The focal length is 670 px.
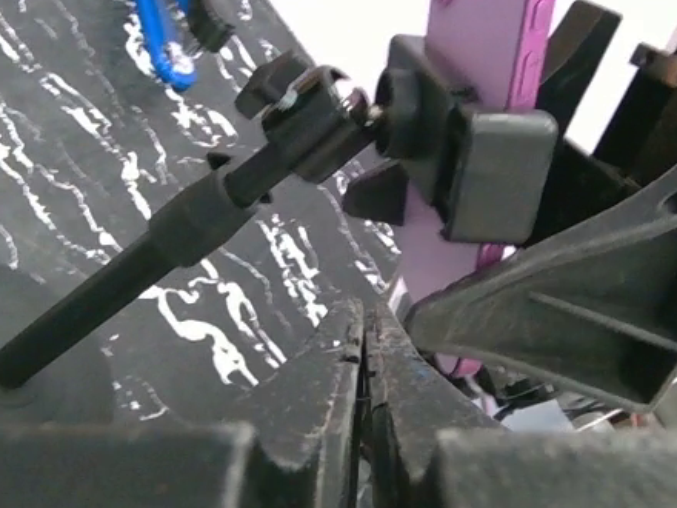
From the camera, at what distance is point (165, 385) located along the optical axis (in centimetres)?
35.5

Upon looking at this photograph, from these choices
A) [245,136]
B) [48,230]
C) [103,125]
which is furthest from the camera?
[245,136]

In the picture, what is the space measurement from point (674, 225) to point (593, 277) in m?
0.026

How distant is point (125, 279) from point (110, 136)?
21.4cm

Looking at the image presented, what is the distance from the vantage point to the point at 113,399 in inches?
12.42

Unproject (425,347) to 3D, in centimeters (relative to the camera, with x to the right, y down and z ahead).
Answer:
(2.4, 2.6, 18.4)

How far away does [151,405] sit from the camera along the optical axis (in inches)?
13.51

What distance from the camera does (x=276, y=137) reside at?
0.193 m

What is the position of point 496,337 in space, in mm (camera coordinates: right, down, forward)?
(45, 24, 186)

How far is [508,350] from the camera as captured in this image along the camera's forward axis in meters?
0.189

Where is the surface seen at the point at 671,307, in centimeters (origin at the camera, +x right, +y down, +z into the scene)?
(9.8, 1.6, 19.0)

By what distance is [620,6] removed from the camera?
609mm

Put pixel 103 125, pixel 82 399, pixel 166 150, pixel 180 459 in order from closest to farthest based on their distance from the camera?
pixel 180 459 → pixel 82 399 → pixel 103 125 → pixel 166 150

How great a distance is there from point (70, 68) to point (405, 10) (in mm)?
370

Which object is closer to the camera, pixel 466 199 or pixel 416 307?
pixel 466 199

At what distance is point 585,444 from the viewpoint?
33 mm

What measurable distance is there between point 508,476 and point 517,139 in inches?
5.24

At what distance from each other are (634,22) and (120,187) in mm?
496

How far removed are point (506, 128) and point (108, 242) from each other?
272mm

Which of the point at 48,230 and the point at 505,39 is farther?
the point at 48,230

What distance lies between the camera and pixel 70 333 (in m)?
0.240

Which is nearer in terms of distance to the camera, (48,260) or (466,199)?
(466,199)

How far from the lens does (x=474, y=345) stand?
18.6 centimetres
